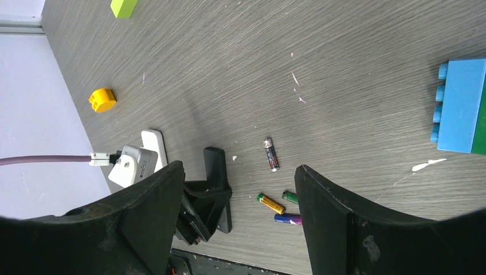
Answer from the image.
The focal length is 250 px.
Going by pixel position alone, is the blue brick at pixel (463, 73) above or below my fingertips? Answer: Above.
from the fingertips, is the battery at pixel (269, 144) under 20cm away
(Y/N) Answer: Y.
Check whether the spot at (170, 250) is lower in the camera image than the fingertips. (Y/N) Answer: Y.
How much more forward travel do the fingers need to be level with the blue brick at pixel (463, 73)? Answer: 5.5cm.
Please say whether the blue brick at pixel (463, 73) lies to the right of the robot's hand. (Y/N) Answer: Y.
